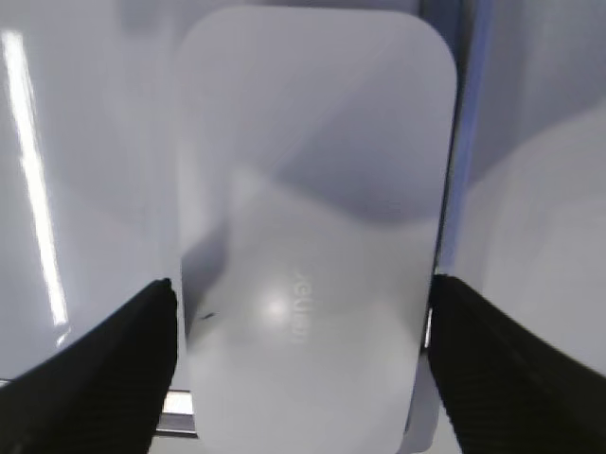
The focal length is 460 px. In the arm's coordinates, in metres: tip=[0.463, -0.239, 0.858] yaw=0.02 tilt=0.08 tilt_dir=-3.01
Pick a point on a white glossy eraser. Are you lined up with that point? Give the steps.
White glossy eraser: at (312, 218)
Where the gripper would land: (300, 307)
Error right in the picture ≈ 0.003 m
Error up in the picture ≈ 0.026 m
Picture right, in the arm's axes = (cos(yaw), sin(yaw)) = (cos(0.02), sin(0.02)) = (1.000, 0.020)
Picture up, in the arm's axes = (-sin(yaw), cos(yaw)) = (-0.020, 1.000)
Move = error right × picture right + error up × picture up = 0.003 × (1.000, 0.020) + 0.026 × (-0.020, 1.000) = (0.002, 0.026) m
New position = tip + move = (0.463, -0.239) + (0.002, 0.026) = (0.465, -0.213) m
Distance to move = √(0.002² + 0.026²) = 0.026 m
Lined up (within 0.02 m)? 0.026 ≥ 0.02, so no
